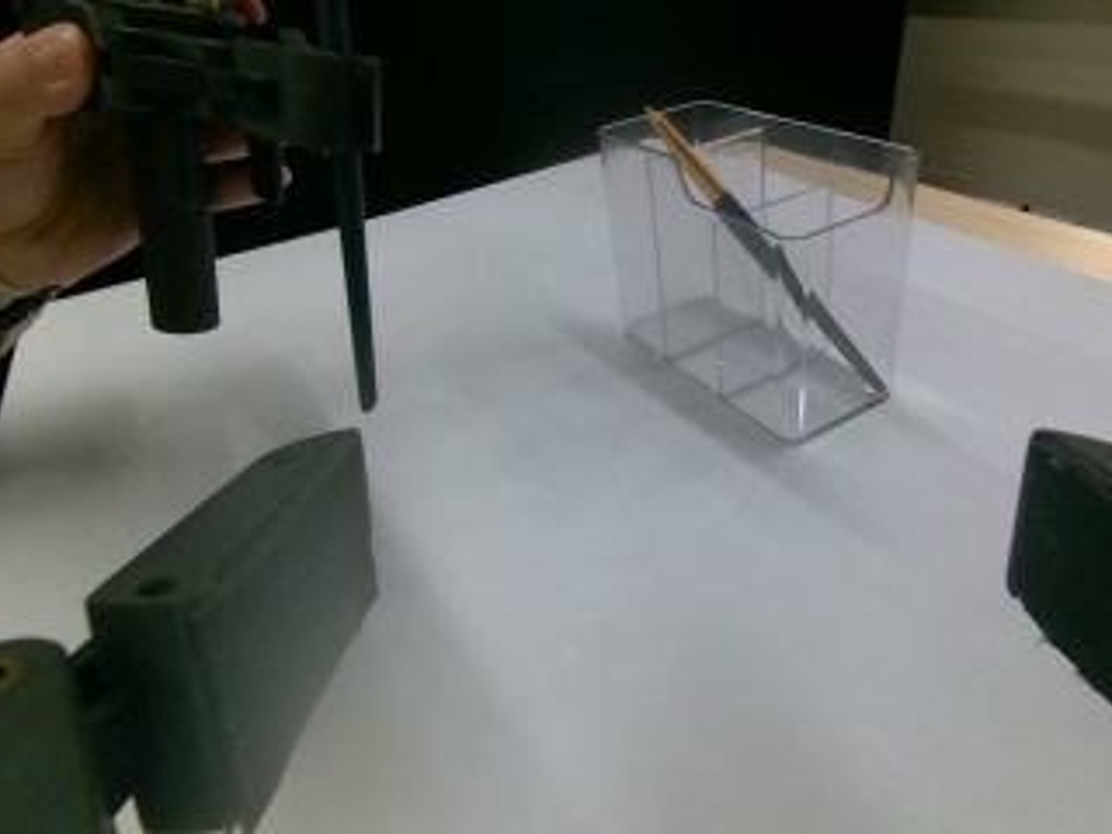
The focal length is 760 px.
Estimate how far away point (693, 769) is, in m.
0.190
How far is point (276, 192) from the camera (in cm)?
25.2
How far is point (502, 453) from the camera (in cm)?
30.8
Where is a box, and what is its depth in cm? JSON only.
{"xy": [762, 286], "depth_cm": 26.3}
